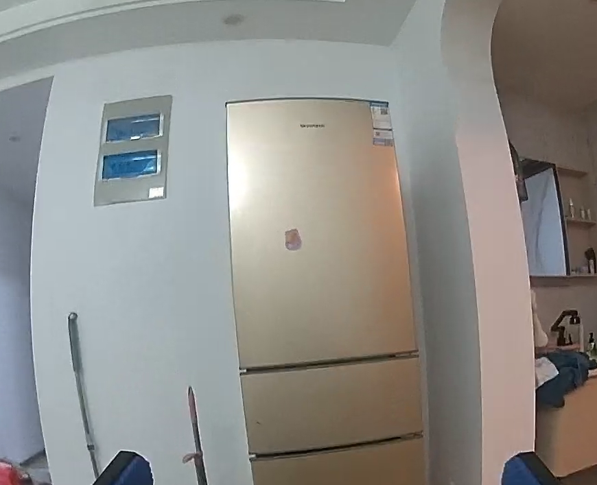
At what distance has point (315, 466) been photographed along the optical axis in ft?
3.459

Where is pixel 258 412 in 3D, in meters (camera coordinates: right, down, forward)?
(-0.114, 0.457, 1.077)

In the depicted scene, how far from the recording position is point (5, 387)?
8.715ft

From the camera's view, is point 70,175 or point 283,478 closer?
point 283,478

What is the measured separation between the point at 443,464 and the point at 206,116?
1789 mm

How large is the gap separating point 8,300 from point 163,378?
237.5cm

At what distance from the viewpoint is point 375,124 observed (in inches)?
51.10

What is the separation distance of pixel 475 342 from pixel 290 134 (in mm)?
896

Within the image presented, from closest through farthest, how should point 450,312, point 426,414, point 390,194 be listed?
point 390,194 < point 450,312 < point 426,414

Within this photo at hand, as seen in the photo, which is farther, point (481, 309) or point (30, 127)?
point (30, 127)

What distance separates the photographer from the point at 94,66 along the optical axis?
1796 mm

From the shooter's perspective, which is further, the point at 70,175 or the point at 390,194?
the point at 70,175

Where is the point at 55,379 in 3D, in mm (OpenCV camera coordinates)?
(-1023, 509, 1479)

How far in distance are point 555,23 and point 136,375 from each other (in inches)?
91.96

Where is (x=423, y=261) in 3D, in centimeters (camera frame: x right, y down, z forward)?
(52.0, 6.8, 171.9)

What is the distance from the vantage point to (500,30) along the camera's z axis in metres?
1.591

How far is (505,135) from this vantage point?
1439 mm

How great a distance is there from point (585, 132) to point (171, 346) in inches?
98.27

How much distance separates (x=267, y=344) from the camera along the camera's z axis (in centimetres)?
112.0

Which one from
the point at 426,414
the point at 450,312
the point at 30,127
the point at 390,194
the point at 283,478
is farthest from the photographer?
the point at 30,127

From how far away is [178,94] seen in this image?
1800 mm

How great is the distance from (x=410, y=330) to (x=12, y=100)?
7.692ft

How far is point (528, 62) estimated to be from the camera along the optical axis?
1.770m
